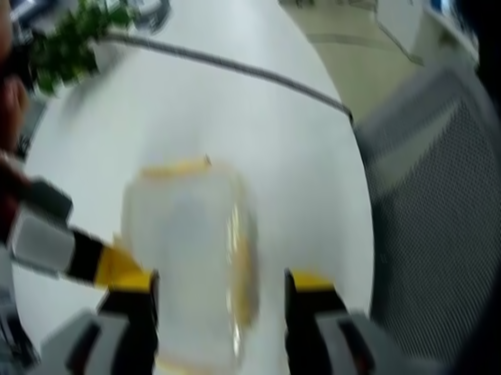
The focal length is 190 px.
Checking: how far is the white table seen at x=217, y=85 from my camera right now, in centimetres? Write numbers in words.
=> Twenty-six centimetres
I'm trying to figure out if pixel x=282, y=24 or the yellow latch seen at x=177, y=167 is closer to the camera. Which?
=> The yellow latch seen at x=177, y=167
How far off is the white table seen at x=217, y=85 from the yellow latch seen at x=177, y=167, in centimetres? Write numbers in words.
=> Fourteen centimetres
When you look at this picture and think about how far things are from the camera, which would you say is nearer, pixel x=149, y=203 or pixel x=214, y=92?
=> Pixel x=149, y=203
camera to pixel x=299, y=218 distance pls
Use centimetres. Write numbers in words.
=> Nineteen centimetres
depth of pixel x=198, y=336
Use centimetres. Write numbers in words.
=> Sixteen centimetres
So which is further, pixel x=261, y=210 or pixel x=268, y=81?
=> Pixel x=268, y=81
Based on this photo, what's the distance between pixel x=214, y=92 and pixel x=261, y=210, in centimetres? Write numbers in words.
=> Nineteen centimetres
